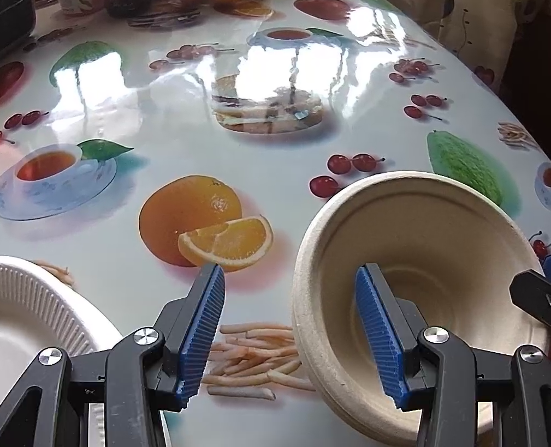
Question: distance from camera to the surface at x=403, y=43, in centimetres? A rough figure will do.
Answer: 36 centimetres

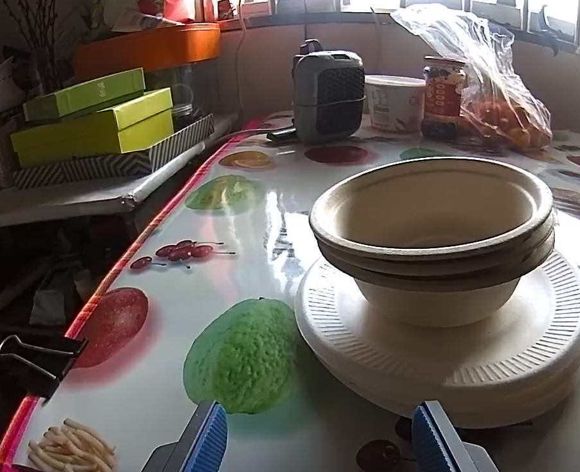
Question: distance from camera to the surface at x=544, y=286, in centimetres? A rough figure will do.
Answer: 20 centimetres

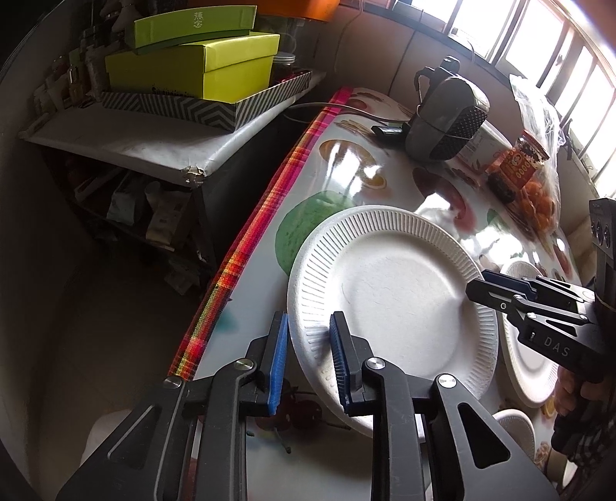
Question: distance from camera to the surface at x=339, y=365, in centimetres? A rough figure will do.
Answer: 8 centimetres

